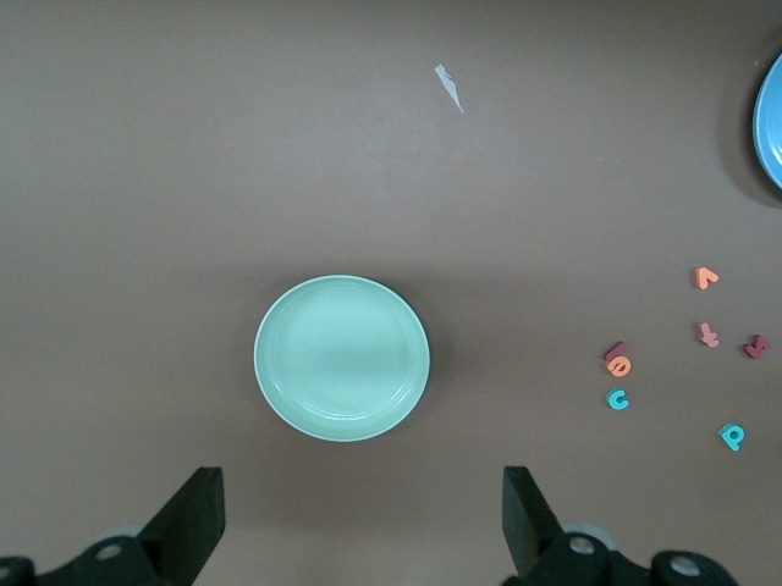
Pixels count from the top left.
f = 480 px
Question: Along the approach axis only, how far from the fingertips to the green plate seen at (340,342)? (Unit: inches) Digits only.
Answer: 15.1

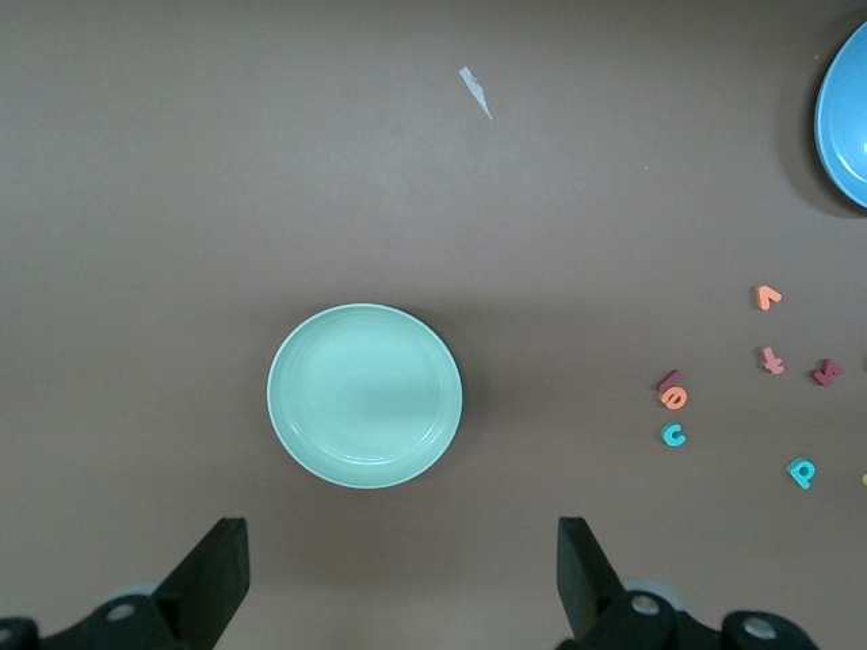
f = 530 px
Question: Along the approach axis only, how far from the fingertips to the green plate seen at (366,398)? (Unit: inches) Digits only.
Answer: 15.2

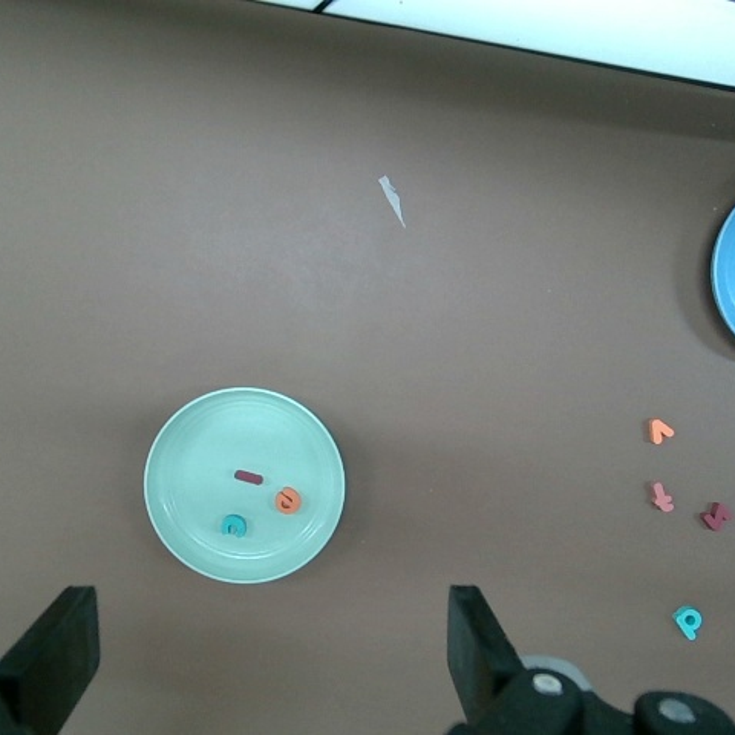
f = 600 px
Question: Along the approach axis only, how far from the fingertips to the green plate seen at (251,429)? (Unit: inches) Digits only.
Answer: 17.1

